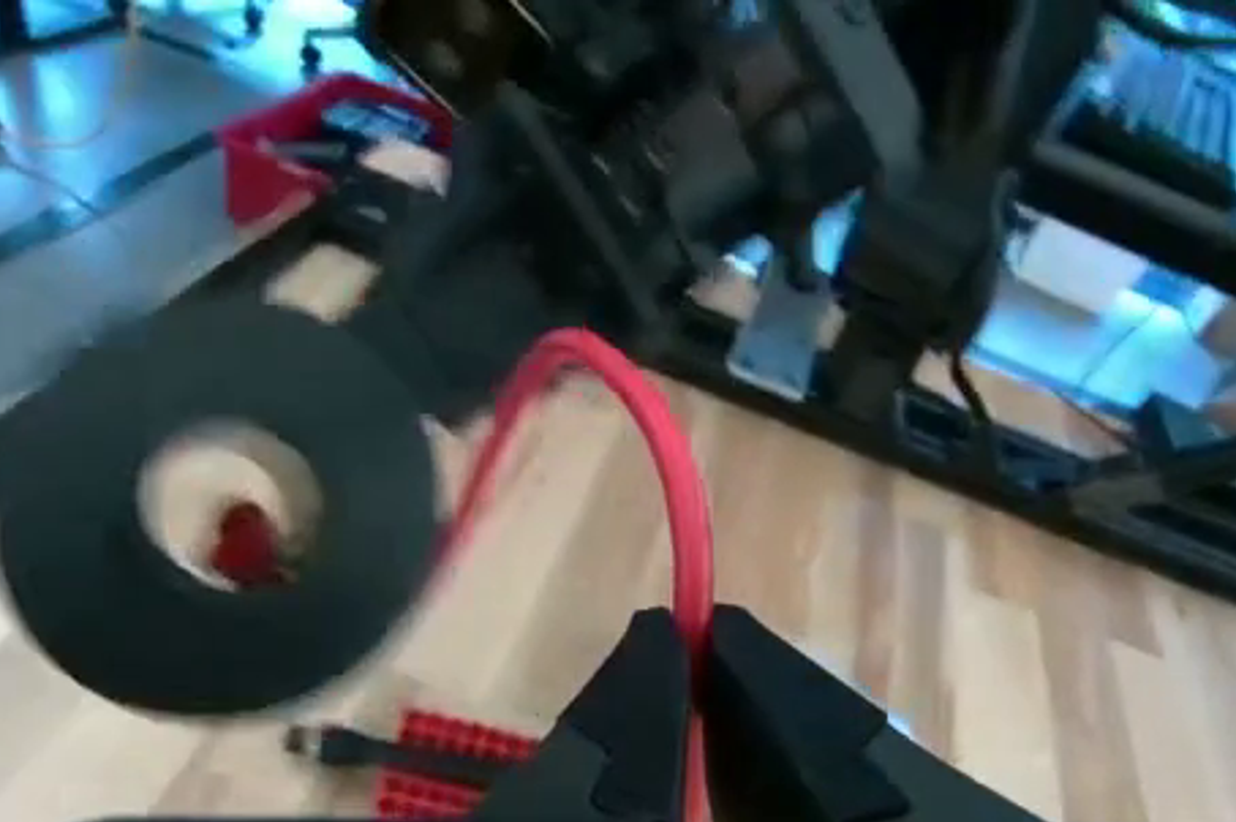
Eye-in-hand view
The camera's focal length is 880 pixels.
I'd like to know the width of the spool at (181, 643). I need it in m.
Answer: 0.064 m
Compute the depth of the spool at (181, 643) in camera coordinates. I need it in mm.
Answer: 130 mm
